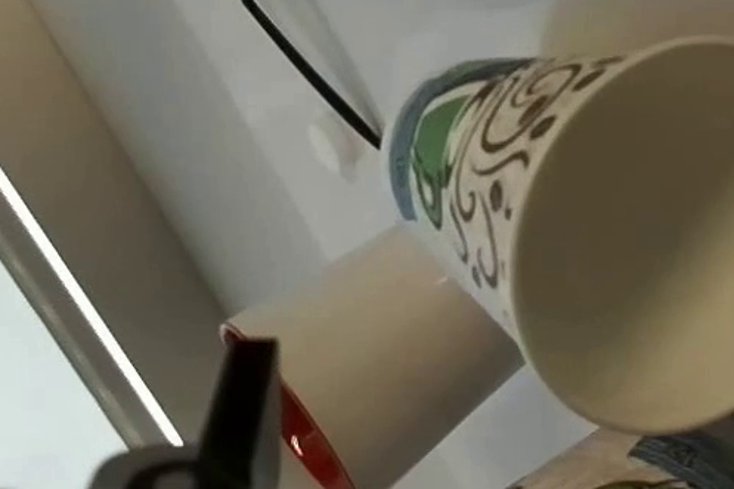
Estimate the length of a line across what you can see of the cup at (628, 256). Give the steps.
True span ≈ 8.5 cm
Edges: (607, 56), (647, 432)
Span in the image = √((647 - 607)² + (432 - 56)²) = 378 px
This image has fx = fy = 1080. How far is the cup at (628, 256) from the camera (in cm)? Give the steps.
Depth = focal length × true span / span in the image = 1080 × 8.5 / 378 = 24.3 cm
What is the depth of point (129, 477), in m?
0.116
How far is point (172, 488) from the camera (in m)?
0.113
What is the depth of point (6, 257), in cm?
107.0
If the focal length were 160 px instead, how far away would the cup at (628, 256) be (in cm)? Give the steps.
Depth = focal length × true span / span in the image = 160 × 8.5 / 378 = 3.6 cm
